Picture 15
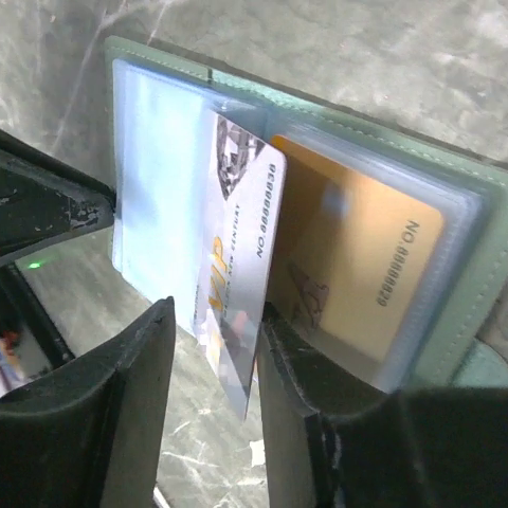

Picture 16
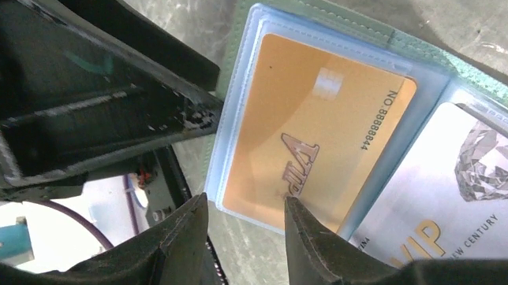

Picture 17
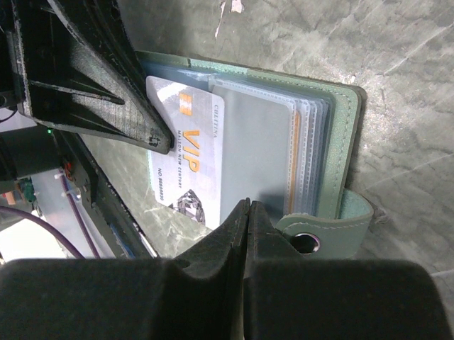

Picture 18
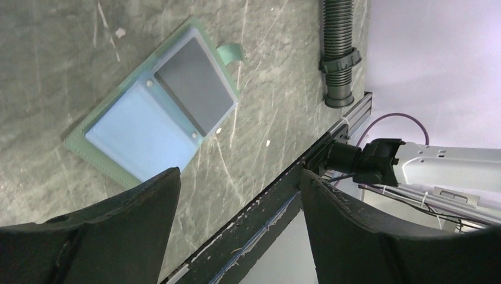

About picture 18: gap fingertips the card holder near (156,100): 118 millimeters
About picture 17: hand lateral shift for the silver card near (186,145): Left: 38 millimeters
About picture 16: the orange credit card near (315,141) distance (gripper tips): 44 millimeters
